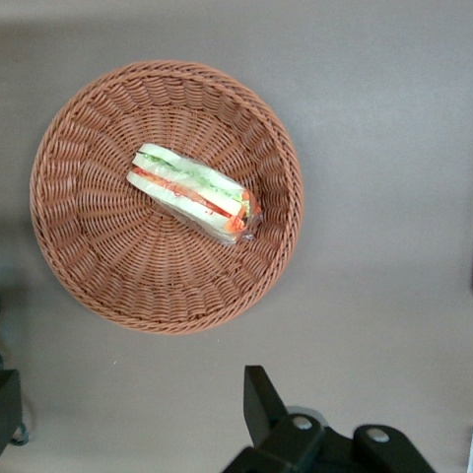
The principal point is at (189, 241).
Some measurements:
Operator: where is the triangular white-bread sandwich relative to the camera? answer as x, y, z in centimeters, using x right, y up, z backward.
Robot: 0.4, 4.8, -35.5
